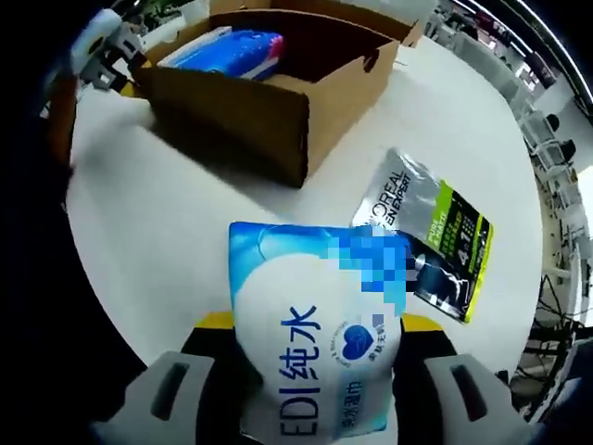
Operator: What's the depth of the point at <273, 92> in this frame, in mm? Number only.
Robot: 73
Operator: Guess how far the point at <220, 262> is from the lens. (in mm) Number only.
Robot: 139
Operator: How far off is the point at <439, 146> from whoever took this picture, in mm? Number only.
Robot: 183
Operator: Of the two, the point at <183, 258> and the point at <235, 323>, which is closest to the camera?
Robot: point at <235, 323>
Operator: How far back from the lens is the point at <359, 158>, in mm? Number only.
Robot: 167
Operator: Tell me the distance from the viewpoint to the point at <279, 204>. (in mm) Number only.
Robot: 153
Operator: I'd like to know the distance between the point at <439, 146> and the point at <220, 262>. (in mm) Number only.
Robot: 265
